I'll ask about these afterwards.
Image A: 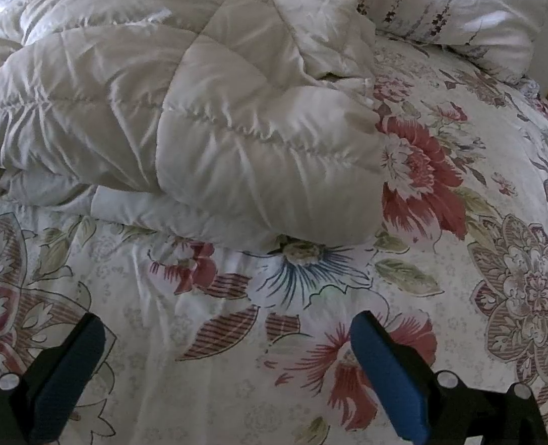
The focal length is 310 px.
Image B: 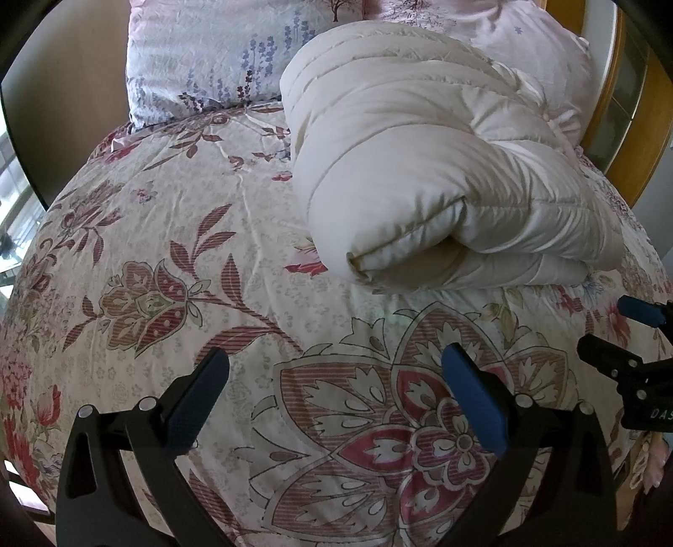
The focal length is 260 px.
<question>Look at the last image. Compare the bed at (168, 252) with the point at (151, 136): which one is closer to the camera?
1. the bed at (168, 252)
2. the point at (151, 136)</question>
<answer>1</answer>
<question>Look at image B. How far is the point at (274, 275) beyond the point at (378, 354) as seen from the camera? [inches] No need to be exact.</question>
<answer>1 in</answer>
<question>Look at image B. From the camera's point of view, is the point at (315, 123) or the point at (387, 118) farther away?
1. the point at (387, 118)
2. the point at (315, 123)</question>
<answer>2</answer>
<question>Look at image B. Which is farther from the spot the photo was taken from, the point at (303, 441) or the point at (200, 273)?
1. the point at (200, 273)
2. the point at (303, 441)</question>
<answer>1</answer>
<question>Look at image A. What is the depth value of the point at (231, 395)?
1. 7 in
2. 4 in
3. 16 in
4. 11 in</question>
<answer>2</answer>
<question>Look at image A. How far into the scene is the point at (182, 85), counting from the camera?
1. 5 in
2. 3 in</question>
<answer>2</answer>
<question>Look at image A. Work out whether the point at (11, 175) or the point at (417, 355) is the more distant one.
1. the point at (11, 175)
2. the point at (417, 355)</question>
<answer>1</answer>
